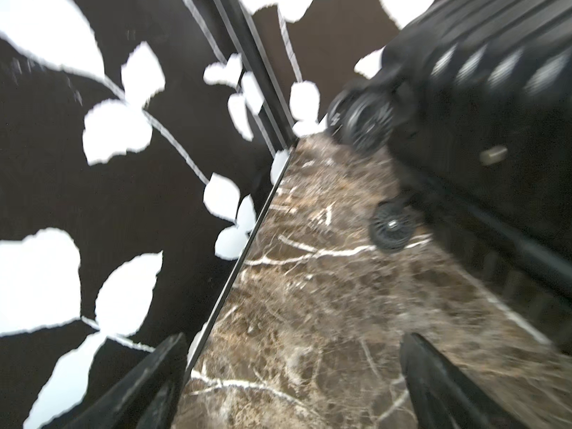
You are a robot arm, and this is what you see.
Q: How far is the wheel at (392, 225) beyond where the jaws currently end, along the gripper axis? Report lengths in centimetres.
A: 19.5
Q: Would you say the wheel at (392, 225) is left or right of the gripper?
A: right
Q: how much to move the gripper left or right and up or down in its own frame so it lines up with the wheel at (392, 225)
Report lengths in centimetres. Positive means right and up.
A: (12.5, -6.4)
